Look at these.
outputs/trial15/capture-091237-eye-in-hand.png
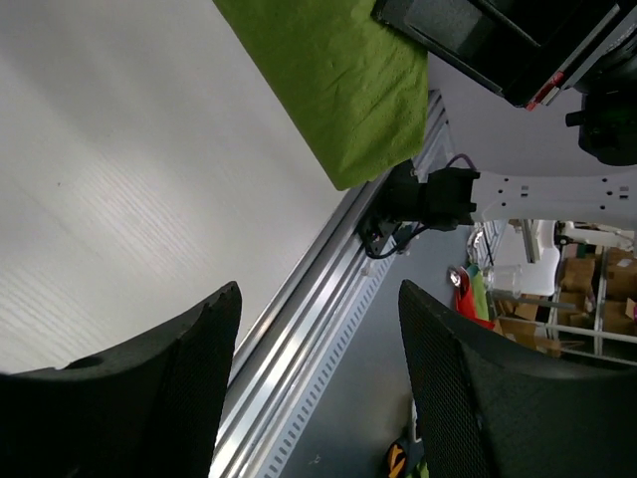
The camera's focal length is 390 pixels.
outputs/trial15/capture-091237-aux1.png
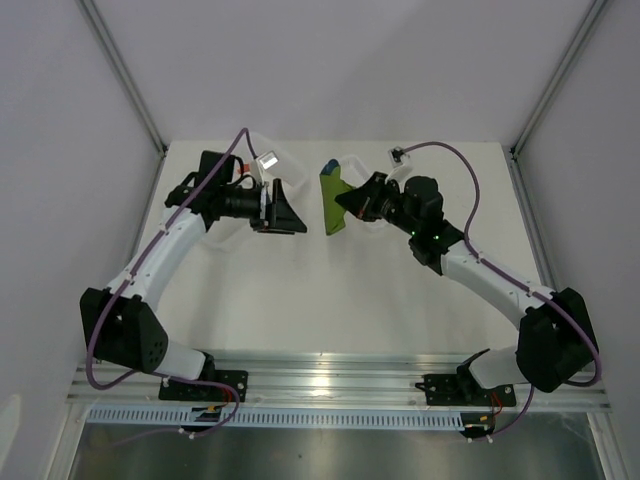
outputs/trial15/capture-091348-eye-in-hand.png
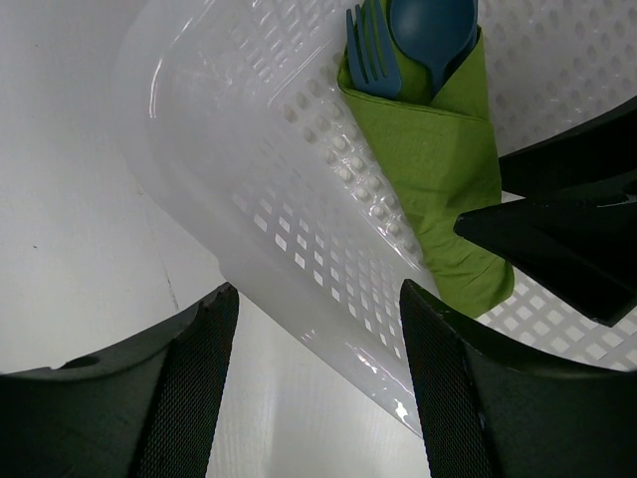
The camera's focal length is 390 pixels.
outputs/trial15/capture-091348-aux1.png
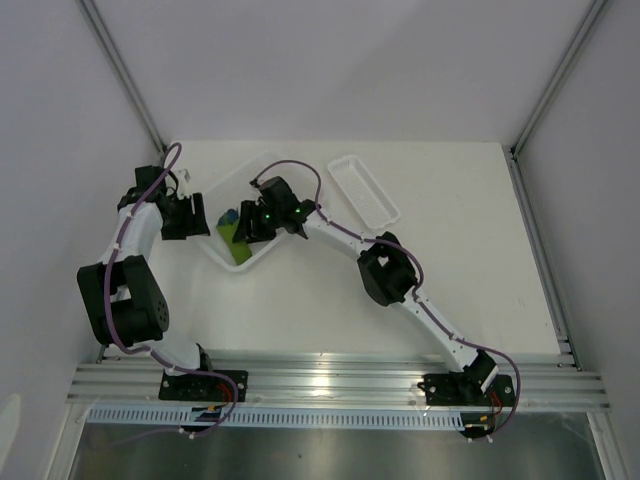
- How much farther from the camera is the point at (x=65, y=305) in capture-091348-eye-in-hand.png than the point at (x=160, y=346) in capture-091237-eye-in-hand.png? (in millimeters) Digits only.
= 147
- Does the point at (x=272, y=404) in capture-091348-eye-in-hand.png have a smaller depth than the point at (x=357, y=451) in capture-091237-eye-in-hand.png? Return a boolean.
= True
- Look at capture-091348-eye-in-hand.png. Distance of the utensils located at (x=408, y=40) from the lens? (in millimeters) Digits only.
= 191
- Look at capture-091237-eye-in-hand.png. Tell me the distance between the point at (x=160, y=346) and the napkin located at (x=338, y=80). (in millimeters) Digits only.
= 113
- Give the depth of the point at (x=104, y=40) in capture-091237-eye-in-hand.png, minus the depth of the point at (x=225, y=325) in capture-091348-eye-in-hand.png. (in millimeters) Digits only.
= 178
